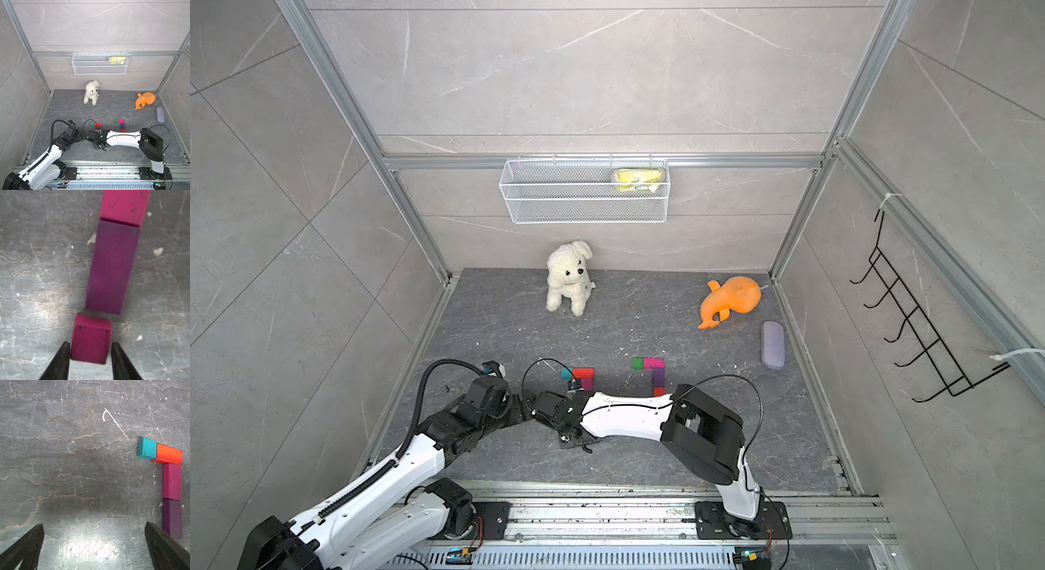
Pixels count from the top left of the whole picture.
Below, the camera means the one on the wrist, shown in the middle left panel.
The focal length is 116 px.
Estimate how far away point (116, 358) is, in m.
0.077
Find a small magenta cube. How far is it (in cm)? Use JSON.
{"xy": [90, 342], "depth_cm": 8.8}
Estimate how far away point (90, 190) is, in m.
0.086
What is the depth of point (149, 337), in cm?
10.6
